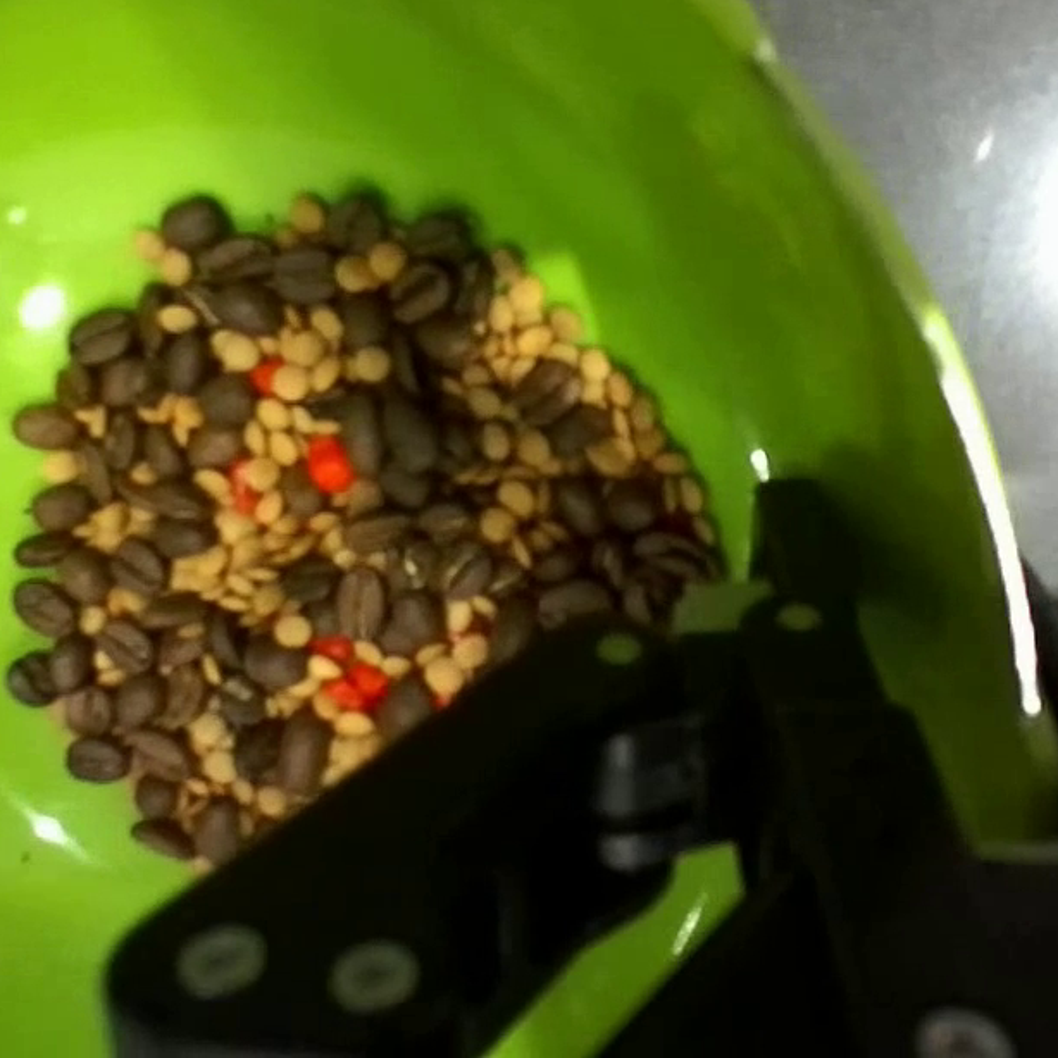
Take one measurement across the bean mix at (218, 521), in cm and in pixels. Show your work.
Physical size ≈ 10.0 cm
Endpoints: (24, 627), (579, 327)
Size in the image = √((579 − 24)² + (627 − 327)²) = 631 px
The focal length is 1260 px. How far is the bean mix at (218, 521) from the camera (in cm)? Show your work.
Distance from the camera = focal length × physical size / size in the image = 1260 × 10.0 / 631 = 20.0 cm
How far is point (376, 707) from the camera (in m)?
0.198
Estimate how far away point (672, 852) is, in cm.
12.2
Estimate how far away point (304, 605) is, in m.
0.198
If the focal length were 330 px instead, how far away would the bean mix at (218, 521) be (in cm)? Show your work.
Distance from the camera = focal length × physical size / size in the image = 330 × 10.0 / 631 = 5.2 cm
